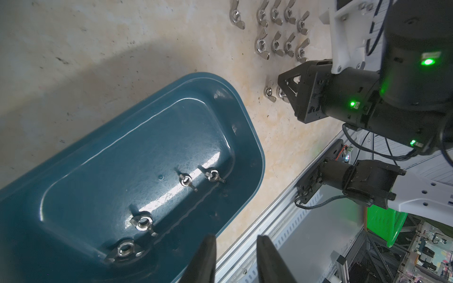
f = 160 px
**Question:** Please find the distance between the glossy storage box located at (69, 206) and the gripper's fingertips. A rough figure will do.
**Answer:** 0.18 m

